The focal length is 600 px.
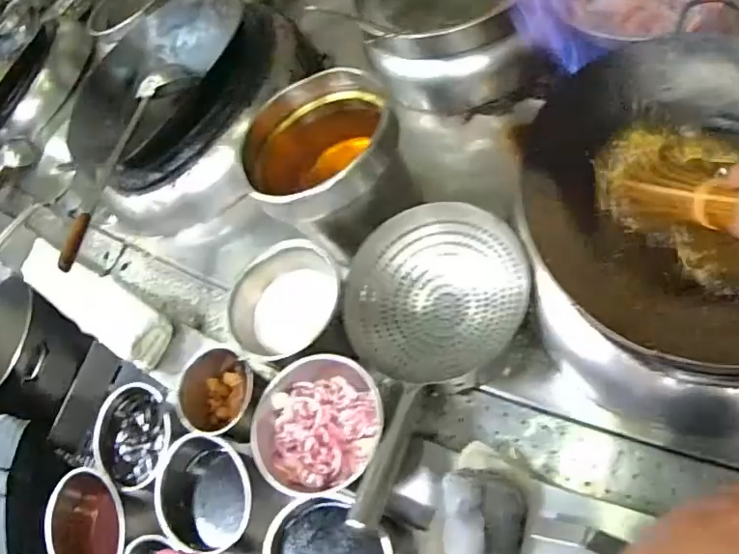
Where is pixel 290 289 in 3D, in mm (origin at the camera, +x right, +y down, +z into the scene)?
(-122, 19, 912)

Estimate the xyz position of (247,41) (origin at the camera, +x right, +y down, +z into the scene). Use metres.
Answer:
(-0.254, -0.442, 1.071)

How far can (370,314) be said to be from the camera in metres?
0.786

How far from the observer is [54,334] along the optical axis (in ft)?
4.691

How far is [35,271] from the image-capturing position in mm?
1155

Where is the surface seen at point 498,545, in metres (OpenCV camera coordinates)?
(0.124, 0.287, 0.578)

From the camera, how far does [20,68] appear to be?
5.228 ft

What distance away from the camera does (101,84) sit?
1.188 meters

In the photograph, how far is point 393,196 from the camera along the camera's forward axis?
0.869m

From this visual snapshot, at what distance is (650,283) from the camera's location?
61.1cm

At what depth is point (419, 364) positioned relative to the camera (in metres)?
0.753

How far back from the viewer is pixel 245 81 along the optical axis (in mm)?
1066

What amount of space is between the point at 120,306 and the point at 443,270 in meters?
0.554
